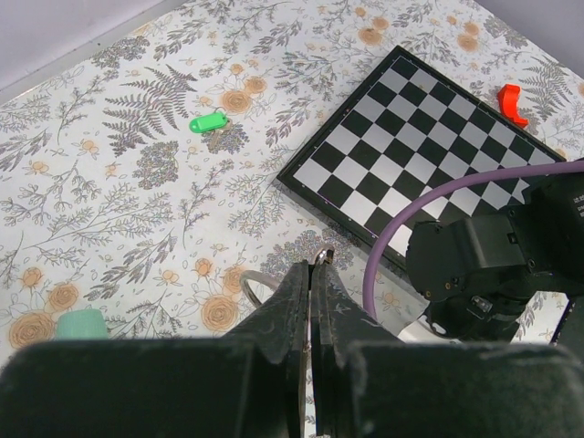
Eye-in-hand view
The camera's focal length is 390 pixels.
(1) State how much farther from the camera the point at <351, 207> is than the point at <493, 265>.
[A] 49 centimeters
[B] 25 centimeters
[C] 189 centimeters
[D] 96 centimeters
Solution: B
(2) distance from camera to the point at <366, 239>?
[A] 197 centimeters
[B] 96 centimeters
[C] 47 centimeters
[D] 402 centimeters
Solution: C
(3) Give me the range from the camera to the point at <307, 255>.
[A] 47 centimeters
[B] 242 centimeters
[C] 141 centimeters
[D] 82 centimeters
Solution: A
